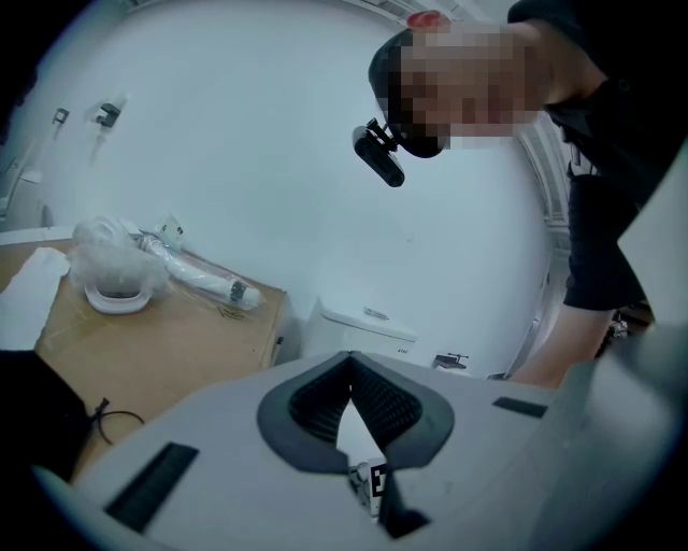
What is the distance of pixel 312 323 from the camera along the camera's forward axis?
1.504ft

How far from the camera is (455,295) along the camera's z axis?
83.2cm

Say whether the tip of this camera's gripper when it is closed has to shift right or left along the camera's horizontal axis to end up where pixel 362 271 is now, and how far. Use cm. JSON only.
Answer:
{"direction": "right", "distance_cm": 6.1}

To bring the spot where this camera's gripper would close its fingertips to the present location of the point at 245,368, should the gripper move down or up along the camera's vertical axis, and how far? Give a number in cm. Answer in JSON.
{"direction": "down", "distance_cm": 8.8}

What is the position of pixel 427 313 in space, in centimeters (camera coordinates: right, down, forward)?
(42.8, 20.6, 78.6)

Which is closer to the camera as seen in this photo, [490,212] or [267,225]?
[267,225]

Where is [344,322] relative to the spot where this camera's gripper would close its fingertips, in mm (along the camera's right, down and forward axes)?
(-11, 75, 315)

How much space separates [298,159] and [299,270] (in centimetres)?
40.9

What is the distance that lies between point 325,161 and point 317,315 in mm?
543

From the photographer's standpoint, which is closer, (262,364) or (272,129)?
(262,364)

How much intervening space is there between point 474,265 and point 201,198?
1385 mm

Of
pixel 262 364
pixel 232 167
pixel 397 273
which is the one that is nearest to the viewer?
pixel 262 364

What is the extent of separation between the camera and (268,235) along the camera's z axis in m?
0.525

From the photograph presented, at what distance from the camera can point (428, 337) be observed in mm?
824

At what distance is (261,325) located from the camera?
32.9 centimetres

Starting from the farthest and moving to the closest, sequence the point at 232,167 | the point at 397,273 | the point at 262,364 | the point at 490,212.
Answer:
the point at 490,212
the point at 397,273
the point at 232,167
the point at 262,364

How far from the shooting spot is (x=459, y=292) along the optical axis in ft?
2.753

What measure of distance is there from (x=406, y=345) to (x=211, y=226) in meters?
0.794

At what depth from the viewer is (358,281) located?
2.120 ft

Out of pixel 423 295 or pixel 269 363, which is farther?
pixel 423 295

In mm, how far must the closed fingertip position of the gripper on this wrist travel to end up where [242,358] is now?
220

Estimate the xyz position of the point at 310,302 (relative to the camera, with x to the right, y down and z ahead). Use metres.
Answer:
(-0.136, 0.109, 0.607)

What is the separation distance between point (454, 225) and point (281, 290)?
889 millimetres

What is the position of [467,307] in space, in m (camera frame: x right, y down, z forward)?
(0.778, 0.210, 0.888)

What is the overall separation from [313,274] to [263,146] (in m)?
0.512

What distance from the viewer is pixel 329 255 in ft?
1.961

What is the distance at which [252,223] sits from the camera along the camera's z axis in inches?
19.76
